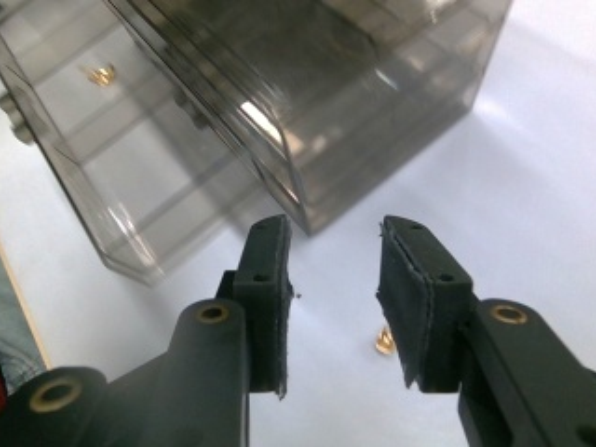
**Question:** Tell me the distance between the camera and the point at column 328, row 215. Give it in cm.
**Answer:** 22.8cm

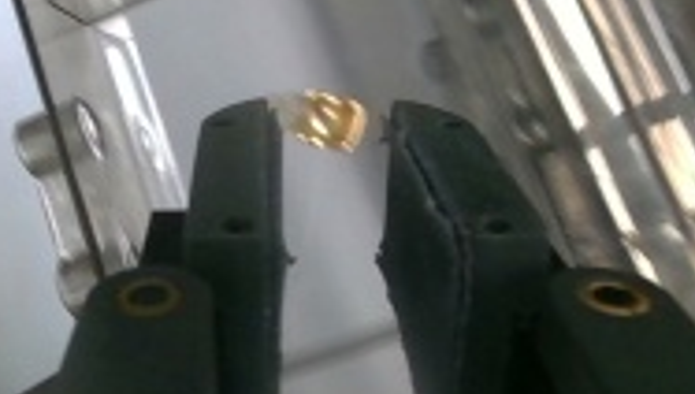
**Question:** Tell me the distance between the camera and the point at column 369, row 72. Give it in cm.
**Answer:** 21.0cm

